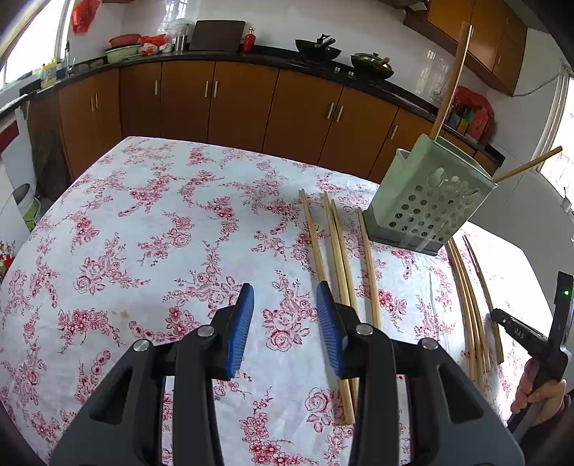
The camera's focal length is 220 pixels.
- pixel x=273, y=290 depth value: 0.18 meters.
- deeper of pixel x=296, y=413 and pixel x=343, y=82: Pixel x=343, y=82.
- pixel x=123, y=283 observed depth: 0.15 meters.
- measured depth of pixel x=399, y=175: 0.21 meters.
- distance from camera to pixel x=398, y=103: 1.05 meters.
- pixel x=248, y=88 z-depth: 1.07 meters.
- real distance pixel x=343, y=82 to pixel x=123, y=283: 1.33 meters.
